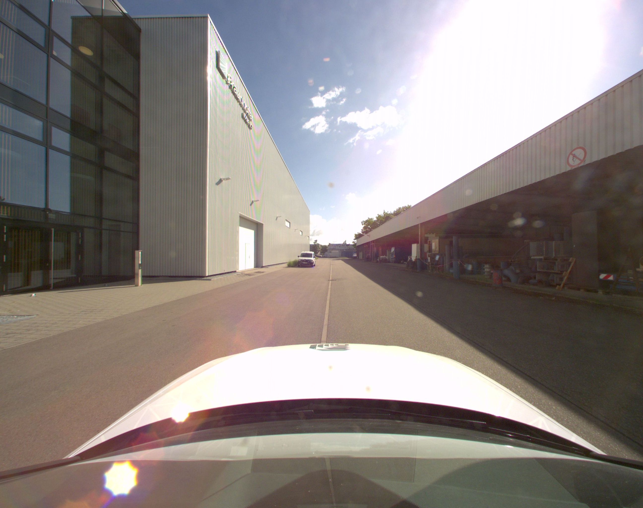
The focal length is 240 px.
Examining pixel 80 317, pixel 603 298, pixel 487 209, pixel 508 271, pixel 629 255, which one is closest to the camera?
pixel 80 317

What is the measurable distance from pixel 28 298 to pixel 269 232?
19388 millimetres

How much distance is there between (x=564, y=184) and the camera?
12.7 meters

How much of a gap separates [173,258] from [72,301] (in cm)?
647

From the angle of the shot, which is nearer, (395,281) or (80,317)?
(80,317)

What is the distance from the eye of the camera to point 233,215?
16900 mm

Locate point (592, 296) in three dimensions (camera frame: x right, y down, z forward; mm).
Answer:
(7922, 1300, 7149)

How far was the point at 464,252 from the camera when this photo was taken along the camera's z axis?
18.7 metres

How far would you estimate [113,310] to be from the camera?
6.07 meters

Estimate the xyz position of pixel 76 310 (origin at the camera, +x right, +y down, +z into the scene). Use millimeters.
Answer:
(-6194, 1411, 5975)

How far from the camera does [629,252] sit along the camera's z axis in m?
6.39

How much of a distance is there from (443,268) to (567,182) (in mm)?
7689

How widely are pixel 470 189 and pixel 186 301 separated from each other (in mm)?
13947

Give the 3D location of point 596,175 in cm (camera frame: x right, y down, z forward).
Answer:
(1327, -374, 1180)

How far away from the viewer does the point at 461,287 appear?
1013 cm

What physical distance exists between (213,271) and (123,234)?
17.0 feet

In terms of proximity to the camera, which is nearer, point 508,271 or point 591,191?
point 508,271

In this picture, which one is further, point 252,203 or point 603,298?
point 252,203

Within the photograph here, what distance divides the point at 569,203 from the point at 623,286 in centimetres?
1454

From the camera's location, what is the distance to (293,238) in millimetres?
42388

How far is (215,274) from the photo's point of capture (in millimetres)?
14398

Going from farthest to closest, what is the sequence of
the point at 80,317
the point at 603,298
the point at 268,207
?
the point at 268,207
the point at 603,298
the point at 80,317

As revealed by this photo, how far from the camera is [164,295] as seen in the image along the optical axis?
27.0 ft
